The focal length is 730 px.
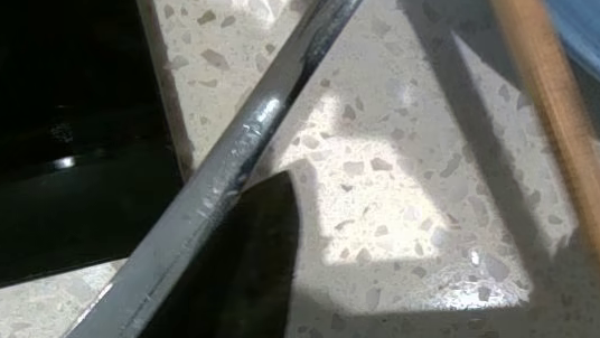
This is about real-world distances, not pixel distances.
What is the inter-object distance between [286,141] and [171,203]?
0.93 inches

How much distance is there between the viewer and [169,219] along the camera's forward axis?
0.137 meters

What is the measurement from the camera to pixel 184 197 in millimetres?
138

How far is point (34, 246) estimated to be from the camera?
0.136 metres

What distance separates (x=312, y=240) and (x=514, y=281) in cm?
4.1

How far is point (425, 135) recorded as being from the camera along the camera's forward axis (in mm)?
142

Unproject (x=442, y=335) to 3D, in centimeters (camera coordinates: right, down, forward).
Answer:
(2.7, 3.2, 13.8)

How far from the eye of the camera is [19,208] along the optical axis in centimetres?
13.7

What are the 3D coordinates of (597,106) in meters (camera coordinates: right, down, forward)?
(0.061, -0.013, 0.143)

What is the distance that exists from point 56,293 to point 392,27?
0.260 feet

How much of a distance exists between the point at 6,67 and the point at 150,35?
0.024m

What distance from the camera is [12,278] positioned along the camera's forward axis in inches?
5.34

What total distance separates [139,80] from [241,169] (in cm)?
2.3

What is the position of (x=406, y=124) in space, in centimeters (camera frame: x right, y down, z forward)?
(2.1, -0.9, 14.3)

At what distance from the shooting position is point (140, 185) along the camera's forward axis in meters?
0.138

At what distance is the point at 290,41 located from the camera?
0.144 metres

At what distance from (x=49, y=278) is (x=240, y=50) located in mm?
54

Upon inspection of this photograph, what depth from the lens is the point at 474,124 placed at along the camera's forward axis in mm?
142
